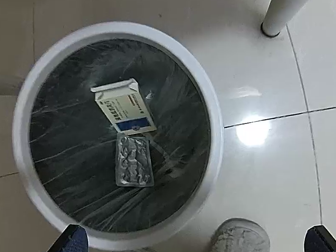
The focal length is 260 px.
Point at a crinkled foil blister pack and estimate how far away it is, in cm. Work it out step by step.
Position in the image: (134, 162)
Opposite edges: (116, 160), (151, 160)
Size in pixels = 151 - 116 = 35 px
Actual size ≈ 6.3 cm
Depth = focal length × actual size / size in pixels = 260 × 6.3 / 35 = 46.8 cm
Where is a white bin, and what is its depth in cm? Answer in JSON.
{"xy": [28, 162], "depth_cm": 28.4}
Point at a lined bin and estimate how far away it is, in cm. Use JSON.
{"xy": [28, 136], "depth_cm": 28.6}
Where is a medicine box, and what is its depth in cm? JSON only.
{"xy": [126, 110], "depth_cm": 41.7}
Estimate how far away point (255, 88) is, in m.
0.497
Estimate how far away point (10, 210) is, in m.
0.571
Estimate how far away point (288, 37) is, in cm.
47.9
